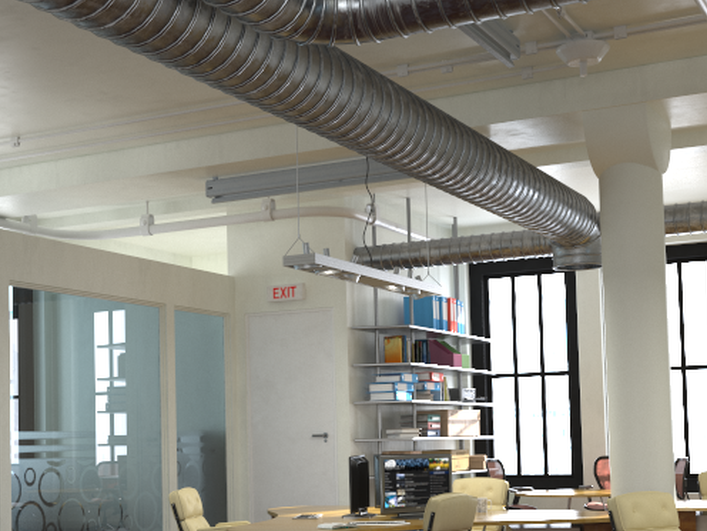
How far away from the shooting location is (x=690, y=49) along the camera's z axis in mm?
10384

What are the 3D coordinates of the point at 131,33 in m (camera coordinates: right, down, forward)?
(-1.03, -1.06, 5.84)

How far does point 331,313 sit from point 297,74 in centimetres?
840

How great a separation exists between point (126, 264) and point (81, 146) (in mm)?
1707

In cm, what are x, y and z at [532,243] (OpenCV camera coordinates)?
(198, -23, 1457)

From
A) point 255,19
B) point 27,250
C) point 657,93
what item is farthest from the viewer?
point 27,250

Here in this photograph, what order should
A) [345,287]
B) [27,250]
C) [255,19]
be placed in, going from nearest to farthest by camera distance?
[255,19]
[27,250]
[345,287]

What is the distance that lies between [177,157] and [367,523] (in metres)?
4.30

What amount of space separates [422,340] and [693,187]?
3.78 m

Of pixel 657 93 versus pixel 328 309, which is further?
pixel 328 309

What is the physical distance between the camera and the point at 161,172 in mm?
12632

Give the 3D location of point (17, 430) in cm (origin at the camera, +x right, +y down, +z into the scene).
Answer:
(-324, 158, 1189)

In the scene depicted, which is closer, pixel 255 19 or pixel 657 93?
pixel 255 19

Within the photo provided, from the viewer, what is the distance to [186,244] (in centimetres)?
1920

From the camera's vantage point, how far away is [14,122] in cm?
1159

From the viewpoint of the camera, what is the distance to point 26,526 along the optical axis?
38.9ft

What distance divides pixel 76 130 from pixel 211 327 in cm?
418

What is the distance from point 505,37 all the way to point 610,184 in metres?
2.19

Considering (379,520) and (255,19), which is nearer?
(255,19)

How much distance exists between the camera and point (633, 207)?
35.9ft

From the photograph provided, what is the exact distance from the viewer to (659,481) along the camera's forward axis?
1066 centimetres

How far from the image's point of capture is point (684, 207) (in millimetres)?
13307

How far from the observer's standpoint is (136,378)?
13.8 m
